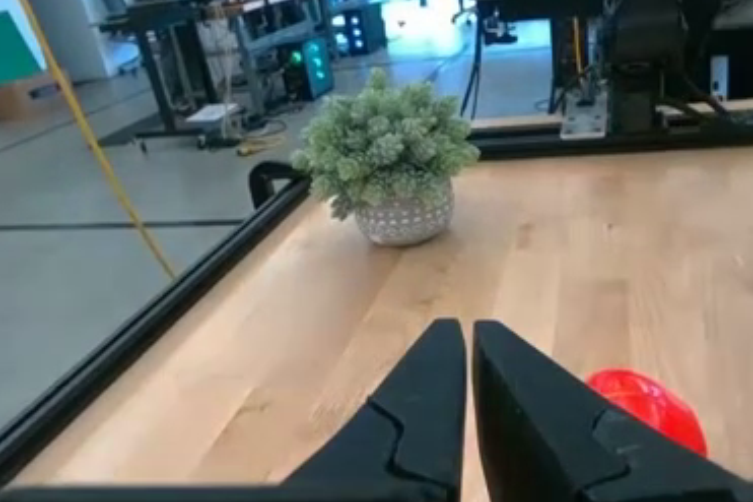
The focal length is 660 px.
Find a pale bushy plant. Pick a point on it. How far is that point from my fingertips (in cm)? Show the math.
Where the fingertips would meet: at (472, 355), depth ≈ 11.0 cm
Pale bushy plant: at (386, 151), depth ≈ 52.0 cm
Ahead = object depth - fingertip depth = 52.0 - 11.0 = 41.0 cm
Right of the fingertips ≈ -2.9 cm
Down from the fingertips ≈ -8.9 cm
Straight-line distance = sqrt(ahead^2 + right^2 + down^2) = sqrt(41.0^2 + (-2.9)^2 + (-8.9)^2) = 42.1 cm
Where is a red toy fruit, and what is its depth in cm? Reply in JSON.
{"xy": [638, 395], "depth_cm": 30.5}
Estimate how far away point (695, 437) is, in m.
0.30
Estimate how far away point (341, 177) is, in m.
0.53
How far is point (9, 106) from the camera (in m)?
5.67
